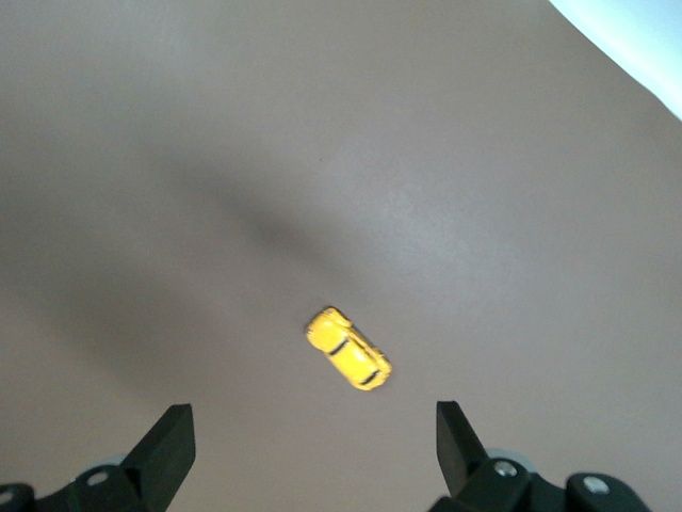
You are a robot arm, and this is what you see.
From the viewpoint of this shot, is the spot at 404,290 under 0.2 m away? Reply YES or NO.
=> NO
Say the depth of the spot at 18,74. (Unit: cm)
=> Around 45.5 cm.
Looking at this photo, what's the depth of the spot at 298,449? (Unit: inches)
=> Roughly 19.7 in from the viewpoint.
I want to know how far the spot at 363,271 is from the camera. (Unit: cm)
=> That's 47.3 cm.
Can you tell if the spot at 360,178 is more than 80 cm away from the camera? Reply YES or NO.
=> NO
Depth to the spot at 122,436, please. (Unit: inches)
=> Looks like 19.6 in.
